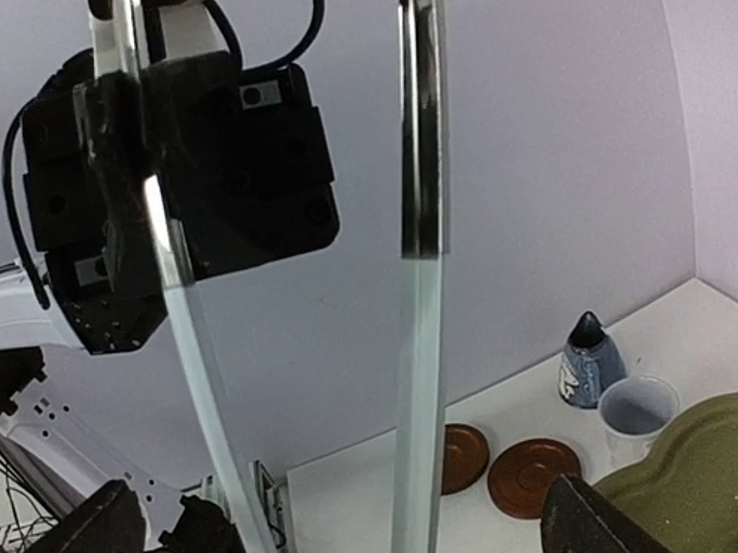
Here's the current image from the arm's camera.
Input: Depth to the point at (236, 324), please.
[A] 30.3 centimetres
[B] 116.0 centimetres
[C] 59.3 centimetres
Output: C
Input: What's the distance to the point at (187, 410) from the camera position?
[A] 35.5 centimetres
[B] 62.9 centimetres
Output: B
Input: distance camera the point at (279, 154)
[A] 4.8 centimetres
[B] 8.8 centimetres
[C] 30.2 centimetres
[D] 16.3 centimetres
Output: D
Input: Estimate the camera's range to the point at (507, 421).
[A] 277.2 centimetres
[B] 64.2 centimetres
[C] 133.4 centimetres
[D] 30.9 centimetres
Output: B
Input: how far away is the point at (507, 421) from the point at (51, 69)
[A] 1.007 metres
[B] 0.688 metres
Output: B
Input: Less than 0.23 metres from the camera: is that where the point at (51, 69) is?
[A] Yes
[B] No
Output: B
